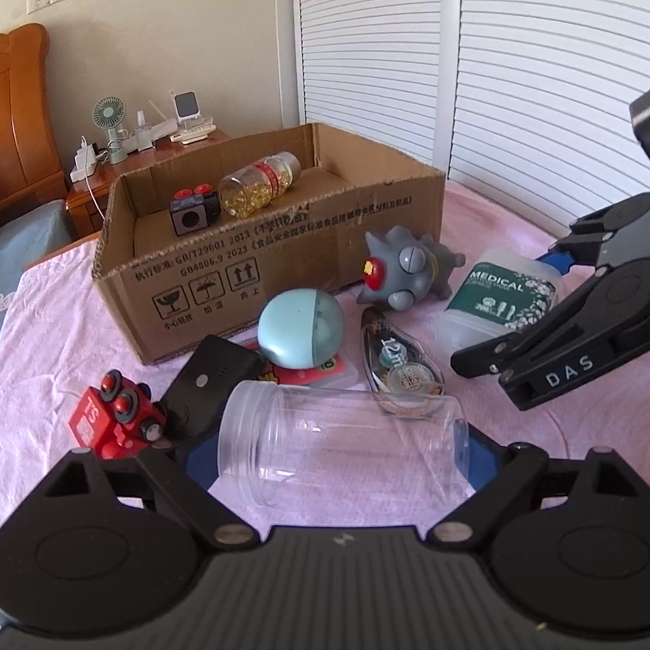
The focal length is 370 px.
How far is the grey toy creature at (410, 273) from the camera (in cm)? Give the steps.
Physical span: about 4.6 cm
Opposite edges: (404, 309), (416, 240)
Apparent span = sqrt((416 - 404)^2 + (309 - 240)^2) = 70 px
Depth = focal length * physical span / apparent span = 370 * 4.6 / 70 = 24.3 cm
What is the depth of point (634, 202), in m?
0.159
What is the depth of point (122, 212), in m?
0.302
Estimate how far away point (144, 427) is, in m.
0.161
